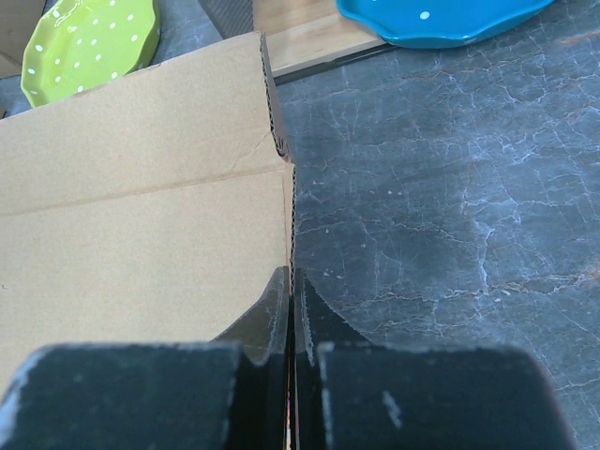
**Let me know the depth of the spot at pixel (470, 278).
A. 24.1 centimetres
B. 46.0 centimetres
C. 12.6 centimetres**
A

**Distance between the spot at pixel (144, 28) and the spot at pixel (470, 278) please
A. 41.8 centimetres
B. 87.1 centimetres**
A

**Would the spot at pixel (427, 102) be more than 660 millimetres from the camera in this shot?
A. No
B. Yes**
A

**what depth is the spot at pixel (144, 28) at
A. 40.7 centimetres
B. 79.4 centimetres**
A

